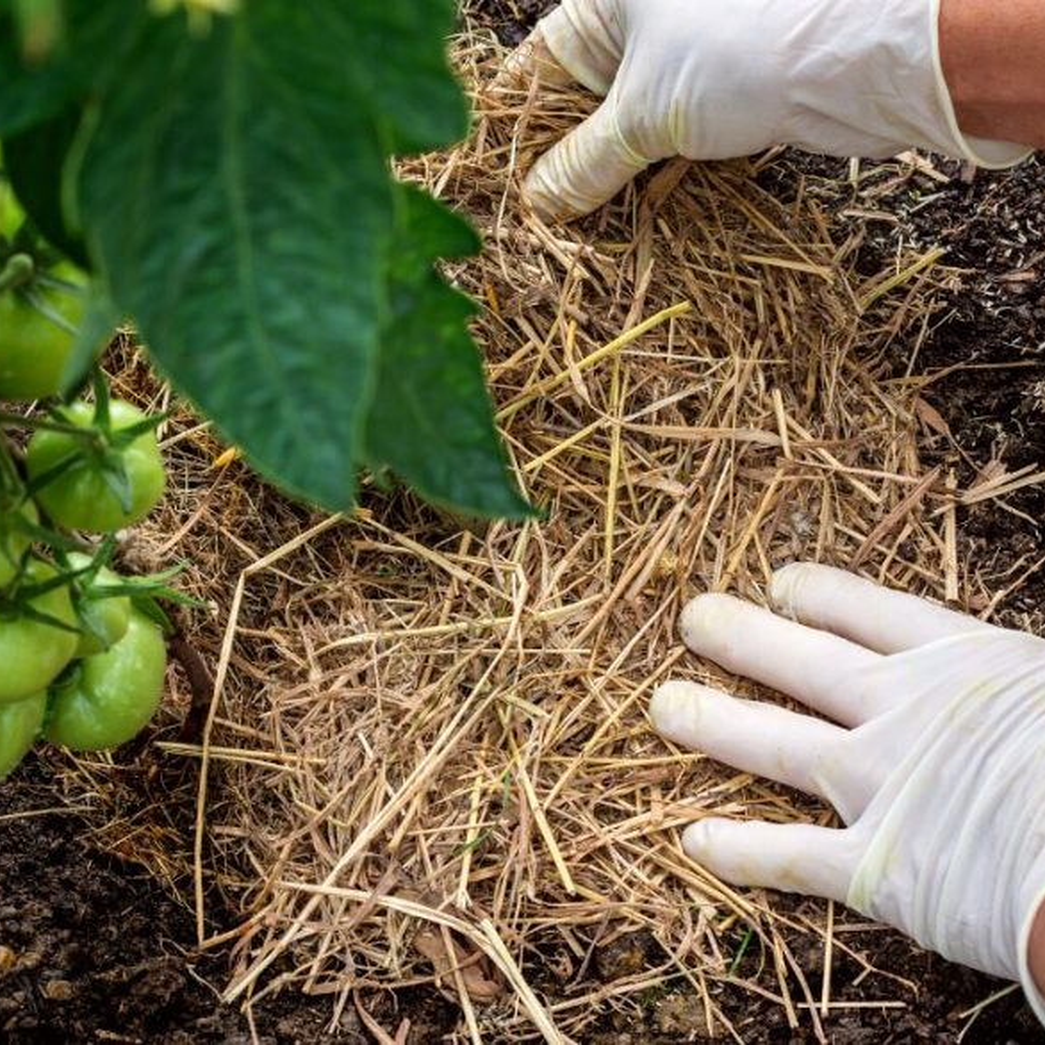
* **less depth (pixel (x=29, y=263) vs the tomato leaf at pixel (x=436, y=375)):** the tomato leaf at pixel (x=436, y=375)
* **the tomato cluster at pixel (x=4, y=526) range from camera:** 0.617 meters
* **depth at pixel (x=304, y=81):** 0.408 meters
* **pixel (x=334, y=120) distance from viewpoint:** 0.407 meters
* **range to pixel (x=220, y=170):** 0.409 meters
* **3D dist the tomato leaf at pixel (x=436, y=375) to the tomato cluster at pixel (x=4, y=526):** 0.176 meters
